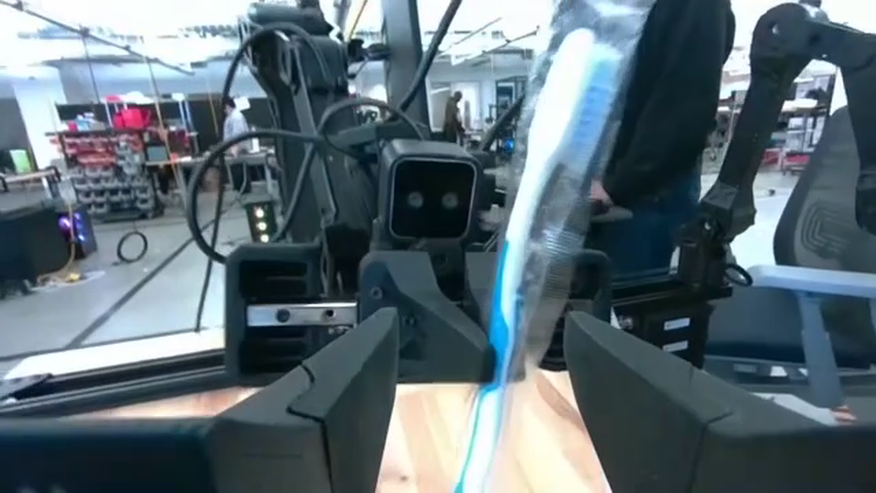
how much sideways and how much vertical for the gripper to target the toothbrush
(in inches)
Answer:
right: 1.1 / up: 2.1
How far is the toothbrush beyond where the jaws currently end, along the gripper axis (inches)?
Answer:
1.4
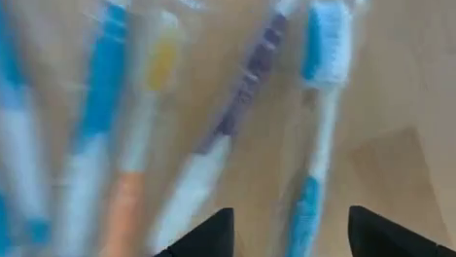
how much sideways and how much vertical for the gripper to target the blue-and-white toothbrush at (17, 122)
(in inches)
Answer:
left: 4.6 / up: 1.1
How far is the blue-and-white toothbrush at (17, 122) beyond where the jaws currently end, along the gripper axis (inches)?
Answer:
1.4
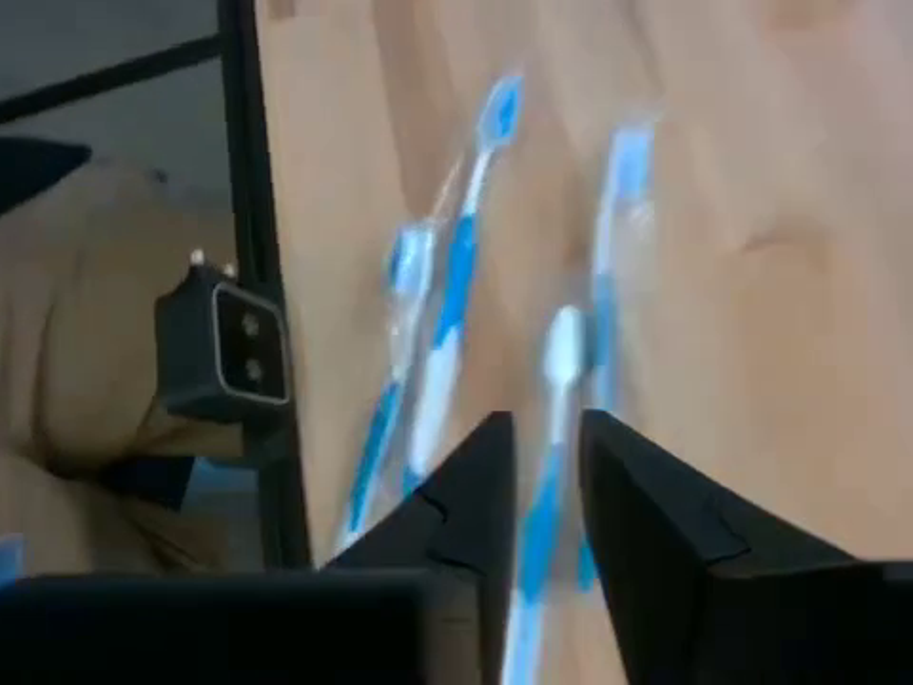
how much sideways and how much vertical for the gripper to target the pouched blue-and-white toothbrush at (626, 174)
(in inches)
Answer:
right: 1.7 / up: 1.1
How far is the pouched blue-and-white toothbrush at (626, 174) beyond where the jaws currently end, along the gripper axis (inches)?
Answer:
6.9
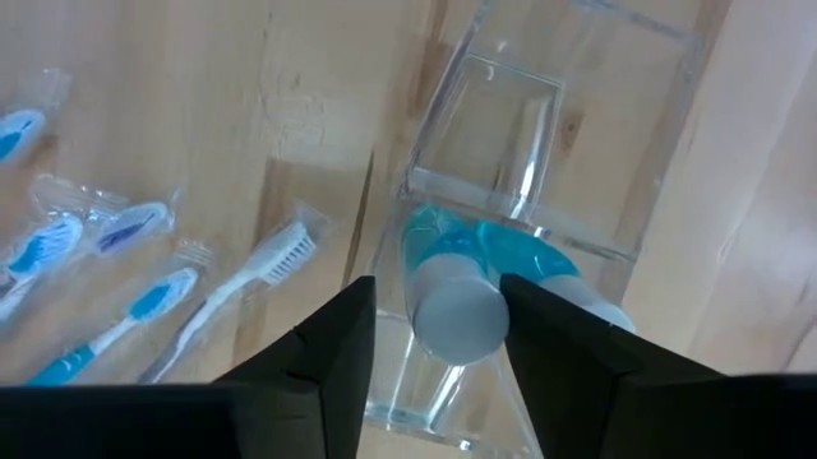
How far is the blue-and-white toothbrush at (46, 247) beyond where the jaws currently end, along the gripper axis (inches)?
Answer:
2.1
